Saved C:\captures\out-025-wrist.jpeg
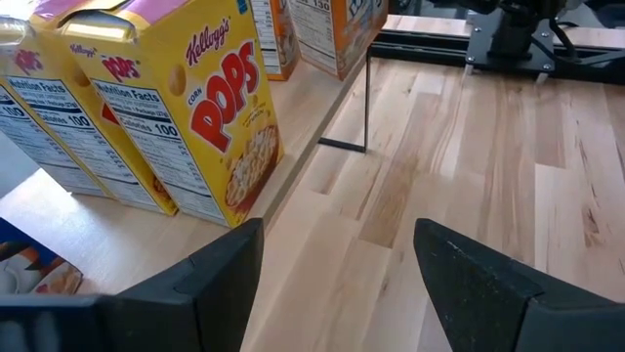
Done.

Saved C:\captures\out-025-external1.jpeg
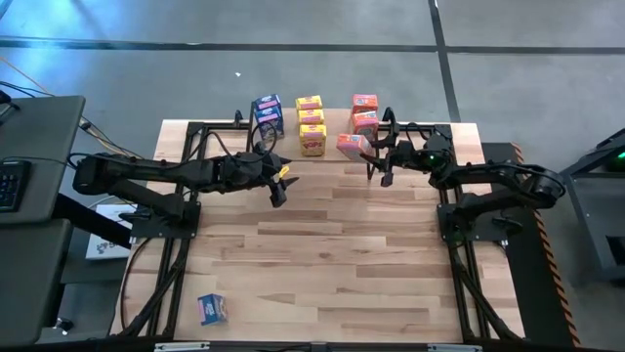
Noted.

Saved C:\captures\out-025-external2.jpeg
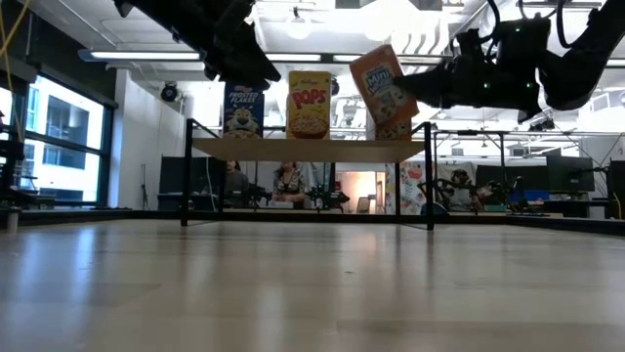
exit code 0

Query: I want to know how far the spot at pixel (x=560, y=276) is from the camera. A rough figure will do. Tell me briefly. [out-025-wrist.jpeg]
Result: The spot at pixel (x=560, y=276) has a depth from the camera of 0.30 metres.
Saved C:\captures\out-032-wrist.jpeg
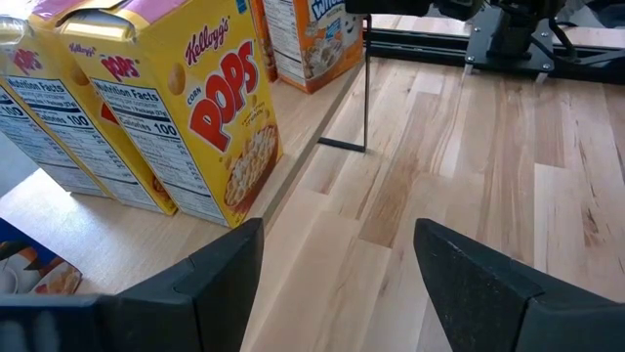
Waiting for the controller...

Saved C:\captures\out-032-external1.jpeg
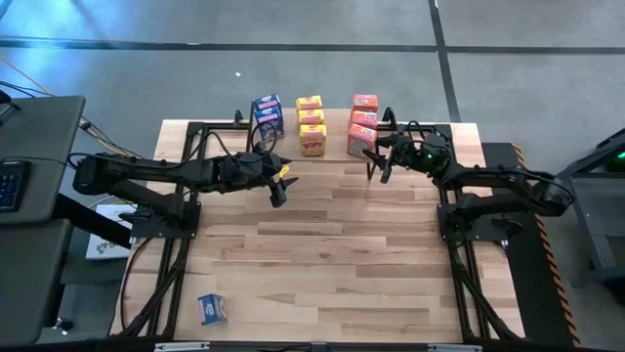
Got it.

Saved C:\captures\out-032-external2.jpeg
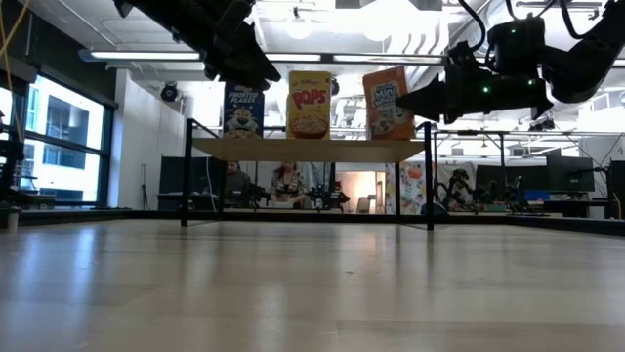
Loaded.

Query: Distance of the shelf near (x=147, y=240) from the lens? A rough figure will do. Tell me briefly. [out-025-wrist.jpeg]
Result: The estimated depth of the shelf near (x=147, y=240) from the camera is 0.19 metres.
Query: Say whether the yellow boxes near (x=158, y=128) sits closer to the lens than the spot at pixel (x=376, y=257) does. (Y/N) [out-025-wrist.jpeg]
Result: Y
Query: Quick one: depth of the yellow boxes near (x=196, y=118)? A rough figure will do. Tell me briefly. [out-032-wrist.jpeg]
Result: From the lens, the yellow boxes near (x=196, y=118) is about 0.14 metres away.
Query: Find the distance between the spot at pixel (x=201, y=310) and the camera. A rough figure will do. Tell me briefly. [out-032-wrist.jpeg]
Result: Seen from the camera, the spot at pixel (x=201, y=310) lies at a depth of 0.06 metres.
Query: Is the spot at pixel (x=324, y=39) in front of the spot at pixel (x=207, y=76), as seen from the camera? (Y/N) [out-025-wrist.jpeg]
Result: N
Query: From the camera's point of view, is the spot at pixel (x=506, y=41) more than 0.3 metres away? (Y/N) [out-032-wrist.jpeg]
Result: Y
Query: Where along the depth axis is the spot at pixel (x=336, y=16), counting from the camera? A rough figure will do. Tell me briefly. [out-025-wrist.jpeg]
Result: Measured from the camera, the spot at pixel (x=336, y=16) is 0.21 metres away.
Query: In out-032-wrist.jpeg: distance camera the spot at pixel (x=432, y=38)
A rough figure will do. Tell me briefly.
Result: In camera coordinates, the spot at pixel (x=432, y=38) has a depth of 0.58 metres.
